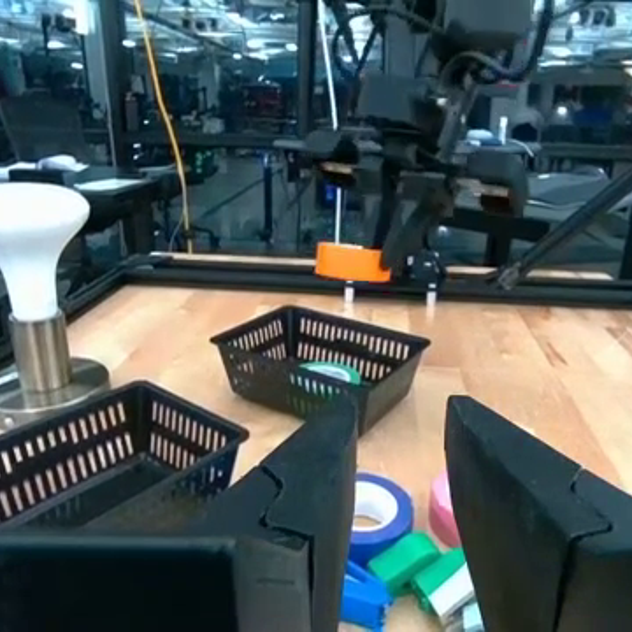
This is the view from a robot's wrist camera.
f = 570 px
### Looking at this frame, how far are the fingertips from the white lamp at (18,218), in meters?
0.385 m

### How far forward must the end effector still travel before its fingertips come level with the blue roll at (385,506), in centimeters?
18.9 cm

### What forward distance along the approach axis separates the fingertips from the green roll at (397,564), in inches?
5.5 in

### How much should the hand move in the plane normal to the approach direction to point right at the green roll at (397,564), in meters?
right by 0.017 m, then down by 0.164 m

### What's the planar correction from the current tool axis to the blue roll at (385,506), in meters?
right by 0.013 m, then down by 0.166 m

